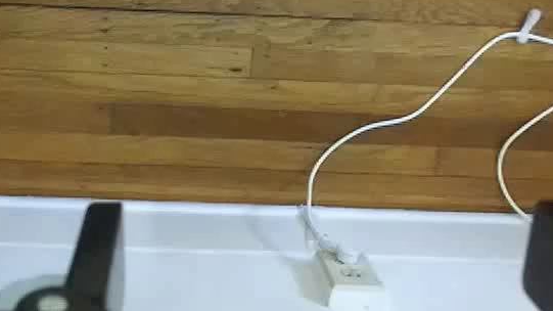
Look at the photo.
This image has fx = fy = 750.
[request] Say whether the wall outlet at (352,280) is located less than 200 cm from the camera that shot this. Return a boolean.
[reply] true
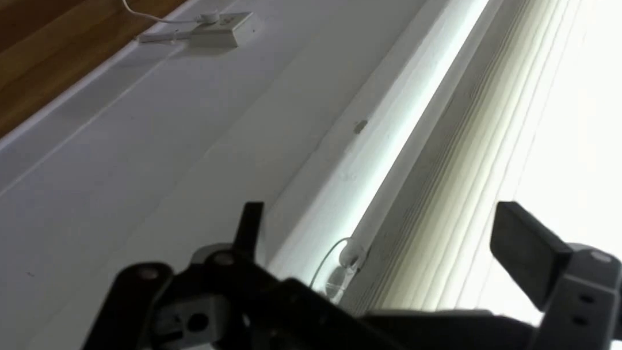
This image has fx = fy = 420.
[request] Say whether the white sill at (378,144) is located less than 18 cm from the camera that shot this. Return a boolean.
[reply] false
